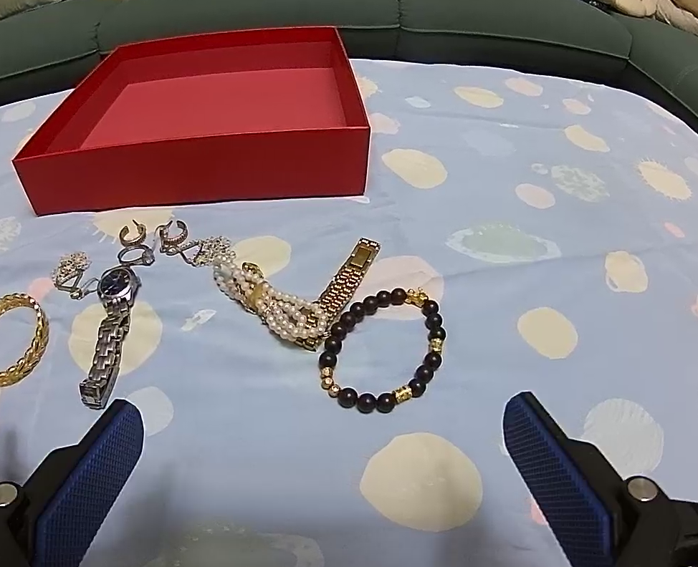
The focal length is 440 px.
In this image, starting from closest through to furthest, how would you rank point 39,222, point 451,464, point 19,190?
point 451,464, point 39,222, point 19,190

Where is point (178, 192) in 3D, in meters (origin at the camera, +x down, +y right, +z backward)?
(-0.058, -0.109, -0.263)

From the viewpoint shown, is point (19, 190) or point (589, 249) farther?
point (19, 190)

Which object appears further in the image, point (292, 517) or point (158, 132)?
point (158, 132)

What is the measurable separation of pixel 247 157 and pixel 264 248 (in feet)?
0.188

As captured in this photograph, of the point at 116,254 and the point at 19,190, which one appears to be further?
the point at 19,190

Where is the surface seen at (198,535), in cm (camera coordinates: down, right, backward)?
(9.5, -5.5, -13.9)

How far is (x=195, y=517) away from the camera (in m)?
0.144

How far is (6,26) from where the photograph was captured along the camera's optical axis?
2.609ft

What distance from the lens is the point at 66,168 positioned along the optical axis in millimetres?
235

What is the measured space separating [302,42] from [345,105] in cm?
12.7

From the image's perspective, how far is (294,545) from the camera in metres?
0.140

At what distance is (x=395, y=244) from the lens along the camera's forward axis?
0.251 meters

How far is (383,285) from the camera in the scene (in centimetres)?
22.9

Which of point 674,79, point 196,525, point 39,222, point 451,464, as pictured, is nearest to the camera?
point 196,525

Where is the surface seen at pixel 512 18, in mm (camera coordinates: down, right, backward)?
(-625, 401, -866)

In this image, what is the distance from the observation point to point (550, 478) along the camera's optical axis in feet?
0.275

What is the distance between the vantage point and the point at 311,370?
19.3 centimetres

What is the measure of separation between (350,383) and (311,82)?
0.325m

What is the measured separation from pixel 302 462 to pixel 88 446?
99mm

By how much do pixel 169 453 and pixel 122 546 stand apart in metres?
0.045

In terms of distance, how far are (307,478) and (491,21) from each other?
1044mm

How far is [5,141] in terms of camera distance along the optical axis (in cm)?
34.2
